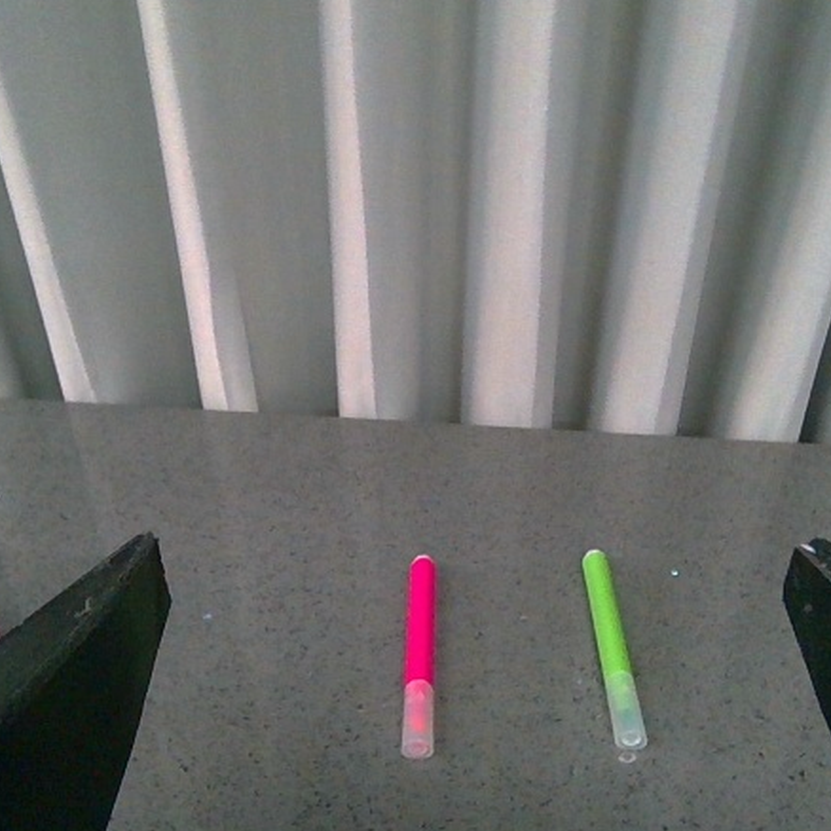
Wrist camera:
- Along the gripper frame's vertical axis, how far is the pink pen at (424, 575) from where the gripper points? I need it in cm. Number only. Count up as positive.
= -26.4
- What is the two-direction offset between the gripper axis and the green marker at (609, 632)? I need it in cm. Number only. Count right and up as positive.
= +11.0, -26.4
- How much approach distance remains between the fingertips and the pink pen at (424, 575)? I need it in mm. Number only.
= 273
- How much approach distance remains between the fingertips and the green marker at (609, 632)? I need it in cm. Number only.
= 22.7
